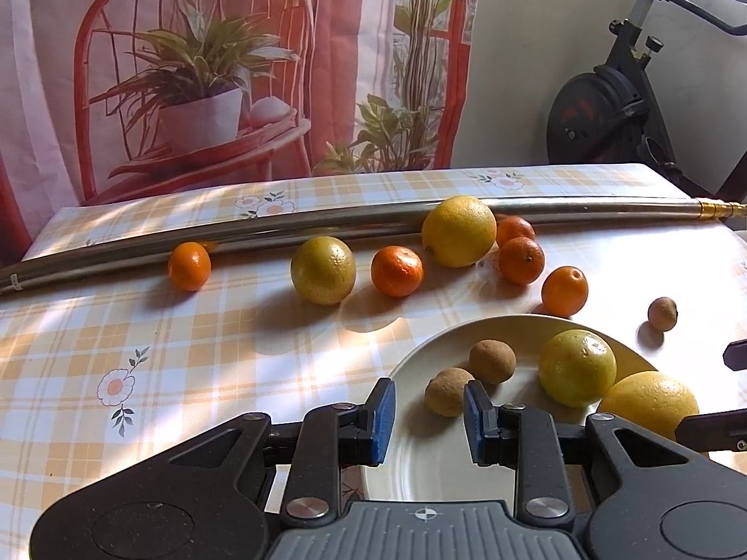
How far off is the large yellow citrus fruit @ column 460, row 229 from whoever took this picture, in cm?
The distance from the camera to the large yellow citrus fruit @ column 460, row 229 is 30.5 centimetres.
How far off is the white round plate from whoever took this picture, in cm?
The distance from the camera to the white round plate is 20.0 centimetres.
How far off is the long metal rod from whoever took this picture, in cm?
The distance from the camera to the long metal rod is 33.6 centimetres.
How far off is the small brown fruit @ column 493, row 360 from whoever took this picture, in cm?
The distance from the camera to the small brown fruit @ column 493, row 360 is 23.3 centimetres.
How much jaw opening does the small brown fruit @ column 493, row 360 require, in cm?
The small brown fruit @ column 493, row 360 is roughly 2.8 centimetres across.
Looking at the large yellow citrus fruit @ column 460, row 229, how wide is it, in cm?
Measured across, the large yellow citrus fruit @ column 460, row 229 comes to 6.1 centimetres.
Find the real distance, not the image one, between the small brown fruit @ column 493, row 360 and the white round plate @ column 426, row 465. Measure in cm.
From the small brown fruit @ column 493, row 360 to the white round plate @ column 426, row 465 it is 7.2 centimetres.
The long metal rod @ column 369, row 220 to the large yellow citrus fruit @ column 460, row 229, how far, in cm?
The vector from the long metal rod @ column 369, row 220 to the large yellow citrus fruit @ column 460, row 229 has a length of 8.1 centimetres.
